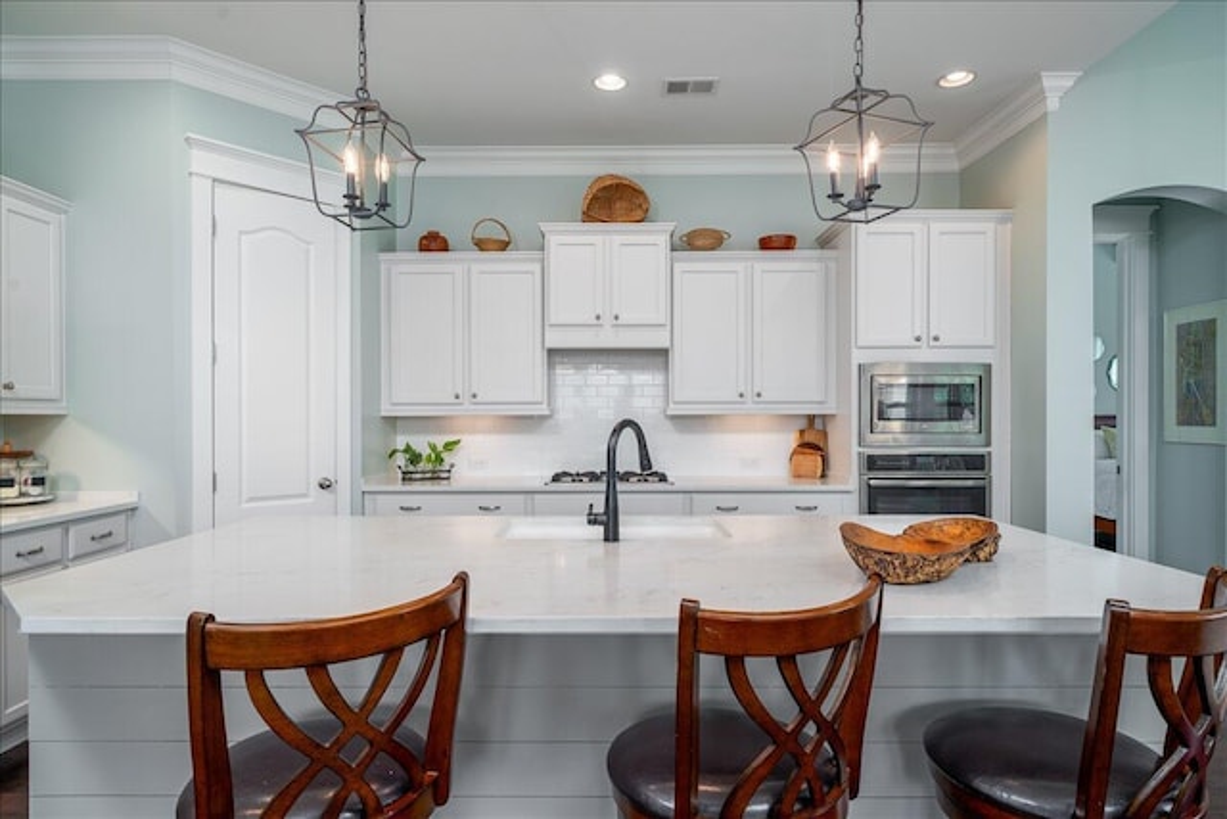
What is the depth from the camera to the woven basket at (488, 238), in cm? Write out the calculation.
Edges: (470, 235), (512, 235)
True span parallel to the image plane: about 24.7 cm
Apparent span = 512 - 470 = 42 px
Focal length: about 690 px
Distance = focal length * true span / apparent span = 690 * 24.7 / 42 = 405.8 cm
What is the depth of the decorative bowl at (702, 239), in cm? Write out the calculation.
Edges: (679, 238), (731, 238)
True span parallel to the image plane: about 30.3 cm
Apparent span = 731 - 679 = 52 px
Distance = focal length * true span / apparent span = 690 * 30.3 / 52 = 402.1 cm
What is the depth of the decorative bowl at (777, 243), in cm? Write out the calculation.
Edges: (758, 242), (797, 242)
True span parallel to the image plane: about 23.1 cm
Apparent span = 797 - 758 = 39 px
Distance = focal length * true span / apparent span = 690 * 23.1 / 39 = 408.7 cm
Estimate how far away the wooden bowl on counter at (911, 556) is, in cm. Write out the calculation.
Edges: (839, 536), (964, 562)
True span parallel to the image plane: about 28.0 cm
Apparent span = sqrt((964 - 839)^2 + (562 - 536)^2) = 128 px
Distance = focal length * true span / apparent span = 690 * 28.0 / 128 = 150.9 cm
